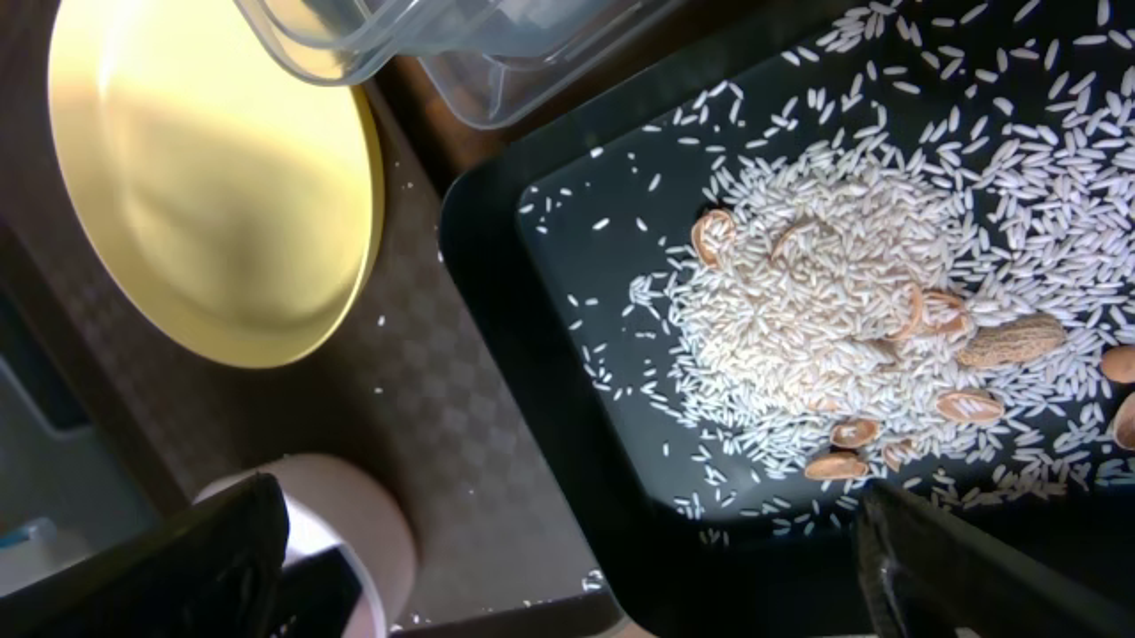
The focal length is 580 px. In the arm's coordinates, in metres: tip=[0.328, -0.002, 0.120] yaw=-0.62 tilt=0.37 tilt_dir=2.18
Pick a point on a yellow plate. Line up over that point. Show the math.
Yellow plate: pixel (222, 160)
Spot straight below the gripper: (685, 312)
Gap right in the image ~ -0.217 m
Gap up in the image ~ 0.050 m
Image right, in the arm's axes = (cos(yaw), sin(yaw)) = (cos(-0.62), sin(-0.62)) = (0.814, -0.581)
Image up, in the arm's axes = (-sin(yaw), cos(yaw)) = (0.581, 0.814)
Move = gap right * image right + gap up * image up = -0.217 * (0.814, -0.581) + 0.050 * (0.581, 0.814) = (-0.148, 0.167) m
Goal = tip + move = (0.328, -0.002) + (-0.148, 0.167) = (0.180, 0.165) m
Distance to move = sqrt((-0.148)**2 + 0.167**2) = 0.223 m
Lined up before moving (within 0.02 m)? 0.223 >= 0.02, so no
